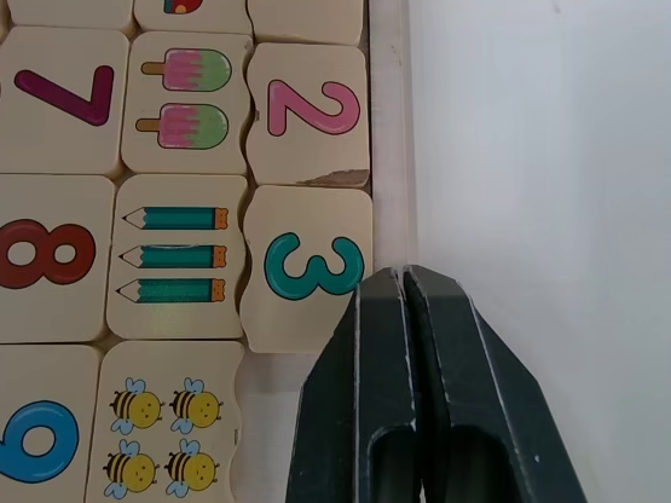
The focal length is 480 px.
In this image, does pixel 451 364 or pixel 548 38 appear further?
pixel 548 38

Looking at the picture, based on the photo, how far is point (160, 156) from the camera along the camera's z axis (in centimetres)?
10.6

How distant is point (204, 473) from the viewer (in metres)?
0.10

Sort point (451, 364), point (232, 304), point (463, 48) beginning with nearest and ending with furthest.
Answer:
point (451, 364) → point (232, 304) → point (463, 48)

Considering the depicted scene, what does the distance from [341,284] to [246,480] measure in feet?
0.15

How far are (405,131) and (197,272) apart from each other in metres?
0.06

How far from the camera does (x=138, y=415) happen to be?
9.6 centimetres

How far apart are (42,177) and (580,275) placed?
128 mm

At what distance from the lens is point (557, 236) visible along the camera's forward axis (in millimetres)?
114

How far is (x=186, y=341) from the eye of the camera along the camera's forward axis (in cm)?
9.9

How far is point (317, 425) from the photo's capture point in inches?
2.43

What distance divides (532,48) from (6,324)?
5.64 inches

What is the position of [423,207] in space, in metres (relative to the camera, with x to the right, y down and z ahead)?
(0.022, -0.011, 0.113)

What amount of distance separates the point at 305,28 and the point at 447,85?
0.04 meters

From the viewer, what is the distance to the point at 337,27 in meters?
0.11

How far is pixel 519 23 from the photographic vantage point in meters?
0.12

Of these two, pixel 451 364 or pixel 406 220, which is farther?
pixel 406 220

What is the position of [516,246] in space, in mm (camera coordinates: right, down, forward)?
(45, -2, 113)

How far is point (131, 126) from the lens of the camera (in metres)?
0.11

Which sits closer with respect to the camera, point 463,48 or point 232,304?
point 232,304

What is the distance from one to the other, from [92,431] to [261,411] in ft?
0.11

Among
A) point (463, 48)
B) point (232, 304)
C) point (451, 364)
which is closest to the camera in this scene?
point (451, 364)

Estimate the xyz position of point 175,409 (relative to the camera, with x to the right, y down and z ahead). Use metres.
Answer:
(-0.033, 0.032, 0.097)
